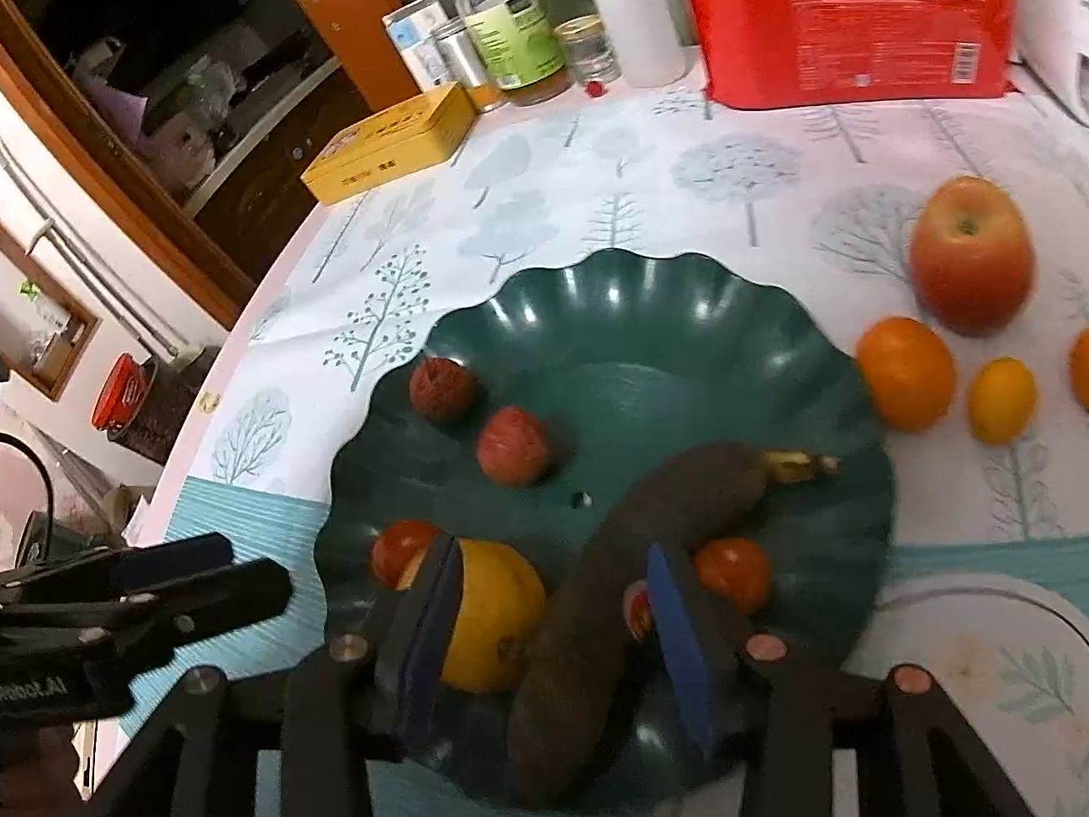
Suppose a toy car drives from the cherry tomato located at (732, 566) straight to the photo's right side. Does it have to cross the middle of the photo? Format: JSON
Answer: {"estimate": "no"}
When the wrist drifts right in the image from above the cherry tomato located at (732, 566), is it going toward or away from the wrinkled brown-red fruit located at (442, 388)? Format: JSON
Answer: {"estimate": "away from"}
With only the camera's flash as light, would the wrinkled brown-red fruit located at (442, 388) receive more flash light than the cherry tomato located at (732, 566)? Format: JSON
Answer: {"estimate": "no"}
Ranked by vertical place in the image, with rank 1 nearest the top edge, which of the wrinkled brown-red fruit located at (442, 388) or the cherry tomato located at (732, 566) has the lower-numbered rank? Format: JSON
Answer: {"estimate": "the wrinkled brown-red fruit"}
